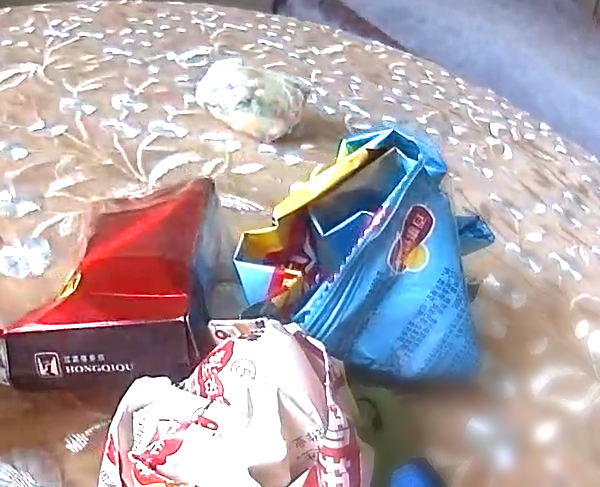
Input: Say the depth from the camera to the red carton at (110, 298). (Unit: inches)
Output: about 5.8 in
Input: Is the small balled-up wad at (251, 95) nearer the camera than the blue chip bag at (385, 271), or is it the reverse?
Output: the blue chip bag
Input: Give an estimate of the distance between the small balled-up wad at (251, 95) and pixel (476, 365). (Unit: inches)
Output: about 7.7 in
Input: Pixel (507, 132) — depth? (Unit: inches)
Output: about 18.0 in
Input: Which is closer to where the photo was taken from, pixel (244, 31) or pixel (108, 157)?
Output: pixel (108, 157)
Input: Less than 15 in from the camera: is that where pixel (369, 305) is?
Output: yes
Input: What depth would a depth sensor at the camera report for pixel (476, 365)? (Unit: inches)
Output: about 7.1 in
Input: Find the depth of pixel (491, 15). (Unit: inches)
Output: about 49.6 in
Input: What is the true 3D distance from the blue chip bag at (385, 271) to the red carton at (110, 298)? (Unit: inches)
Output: about 3.1 in
